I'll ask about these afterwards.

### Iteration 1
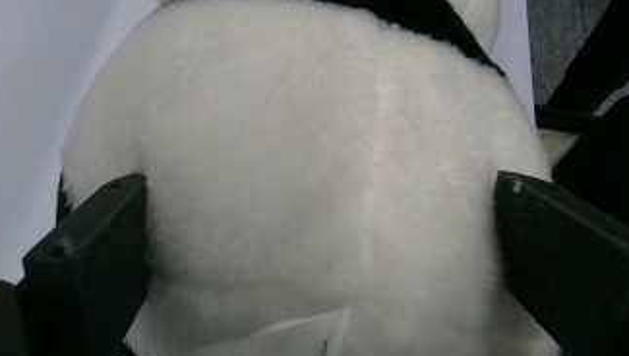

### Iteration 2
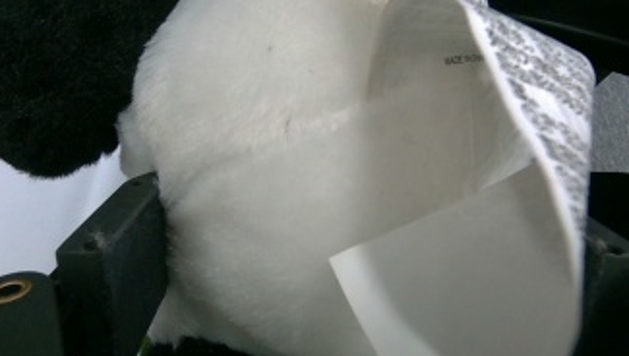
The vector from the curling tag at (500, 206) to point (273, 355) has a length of 5.2 cm.
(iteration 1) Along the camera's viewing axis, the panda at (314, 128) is 8.5 cm out.
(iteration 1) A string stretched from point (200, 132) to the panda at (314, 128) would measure 2.3 cm.
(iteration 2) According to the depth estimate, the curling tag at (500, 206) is 6.9 cm from the camera.
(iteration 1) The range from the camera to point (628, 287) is 6.4 cm.
